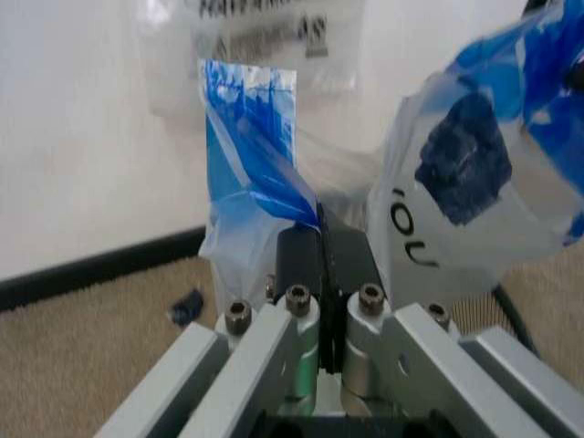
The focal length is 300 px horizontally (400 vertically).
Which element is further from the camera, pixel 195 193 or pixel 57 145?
pixel 195 193

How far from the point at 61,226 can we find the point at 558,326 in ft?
2.786

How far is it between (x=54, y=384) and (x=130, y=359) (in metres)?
0.103

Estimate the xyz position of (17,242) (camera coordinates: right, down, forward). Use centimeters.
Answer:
(-40.2, 2.2, 43.9)

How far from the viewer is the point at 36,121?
36.6 cm

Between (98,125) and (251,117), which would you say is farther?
(98,125)

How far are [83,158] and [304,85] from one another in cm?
32.8

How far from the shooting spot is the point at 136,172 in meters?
0.447

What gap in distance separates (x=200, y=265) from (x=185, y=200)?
0.345ft

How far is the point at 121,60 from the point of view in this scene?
0.365 m

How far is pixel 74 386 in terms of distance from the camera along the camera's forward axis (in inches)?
17.09

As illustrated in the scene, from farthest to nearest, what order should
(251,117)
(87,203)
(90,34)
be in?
1. (87,203)
2. (90,34)
3. (251,117)

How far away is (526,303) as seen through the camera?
0.559 m

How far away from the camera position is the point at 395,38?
0.491 metres

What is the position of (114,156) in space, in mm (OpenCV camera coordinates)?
(-249, -70, 423)

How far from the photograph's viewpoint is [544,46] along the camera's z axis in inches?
5.63

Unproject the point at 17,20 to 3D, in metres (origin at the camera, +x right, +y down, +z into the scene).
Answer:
(-0.286, -0.159, 0.313)

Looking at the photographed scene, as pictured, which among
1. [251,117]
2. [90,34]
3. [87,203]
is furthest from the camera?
[87,203]

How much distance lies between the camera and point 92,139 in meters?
0.400

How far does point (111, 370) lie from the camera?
450 millimetres

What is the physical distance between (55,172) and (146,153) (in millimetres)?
118

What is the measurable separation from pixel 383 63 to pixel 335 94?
0.307ft

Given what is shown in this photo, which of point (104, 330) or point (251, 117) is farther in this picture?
point (104, 330)
